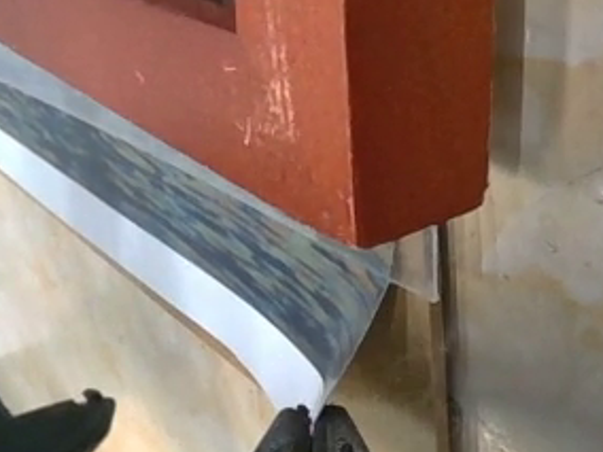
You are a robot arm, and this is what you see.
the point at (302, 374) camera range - 165 mm
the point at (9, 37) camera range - 179 mm
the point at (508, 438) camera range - 128 mm
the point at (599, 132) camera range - 96 mm
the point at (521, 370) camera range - 120 mm
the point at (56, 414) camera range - 235 mm
